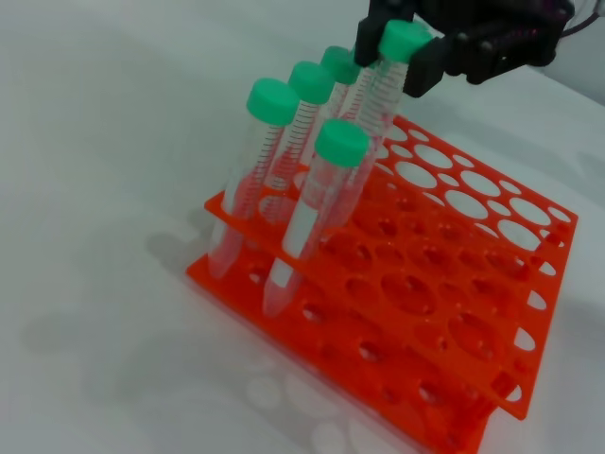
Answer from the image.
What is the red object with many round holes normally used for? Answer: Holding tubes upright
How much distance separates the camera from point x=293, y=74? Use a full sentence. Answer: Looking through the camera, point x=293, y=74 is about 26.1 cm away.
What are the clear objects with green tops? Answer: They are plastic screw-cap test tubes, like those used in a lab.
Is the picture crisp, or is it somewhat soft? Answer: The picture is somewhat soft and slightly blurry.
